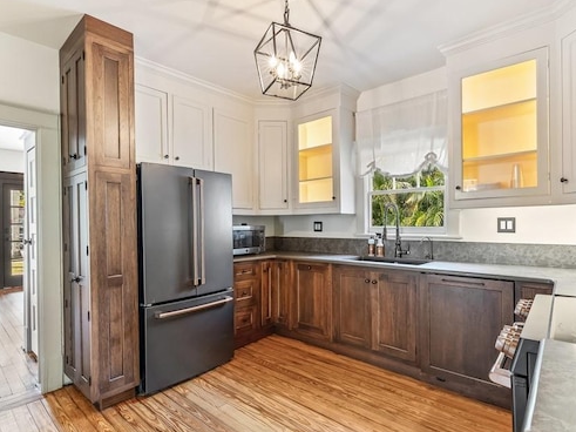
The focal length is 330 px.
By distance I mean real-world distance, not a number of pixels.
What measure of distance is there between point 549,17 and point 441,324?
2196 mm

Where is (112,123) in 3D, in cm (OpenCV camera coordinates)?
(-122, -64, 236)

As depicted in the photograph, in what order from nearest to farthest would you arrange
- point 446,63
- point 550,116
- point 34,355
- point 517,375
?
point 517,375, point 550,116, point 446,63, point 34,355

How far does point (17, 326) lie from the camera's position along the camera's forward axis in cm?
406

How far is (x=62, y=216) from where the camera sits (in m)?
2.64

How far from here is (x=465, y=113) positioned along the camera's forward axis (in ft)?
8.30

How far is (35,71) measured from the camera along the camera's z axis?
8.48 feet

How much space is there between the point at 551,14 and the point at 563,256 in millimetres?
1626

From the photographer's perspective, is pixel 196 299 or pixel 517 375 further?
pixel 196 299

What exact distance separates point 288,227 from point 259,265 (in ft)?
3.00

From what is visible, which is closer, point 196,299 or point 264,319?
point 196,299

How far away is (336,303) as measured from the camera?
3081mm

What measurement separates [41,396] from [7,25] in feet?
8.63

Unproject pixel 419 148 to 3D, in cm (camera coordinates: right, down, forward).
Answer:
(123, -63, 304)

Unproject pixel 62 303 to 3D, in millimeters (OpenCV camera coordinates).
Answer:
(-1764, 690, 2628)

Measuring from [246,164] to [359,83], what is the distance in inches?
58.2

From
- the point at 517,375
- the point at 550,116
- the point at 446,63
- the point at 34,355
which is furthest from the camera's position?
the point at 34,355

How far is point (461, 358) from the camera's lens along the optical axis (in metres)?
2.30

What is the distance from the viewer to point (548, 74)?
83.4 inches

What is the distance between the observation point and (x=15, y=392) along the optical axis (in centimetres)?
247

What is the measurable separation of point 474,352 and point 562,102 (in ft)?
5.70

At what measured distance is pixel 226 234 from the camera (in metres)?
2.97

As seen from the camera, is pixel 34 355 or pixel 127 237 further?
pixel 34 355
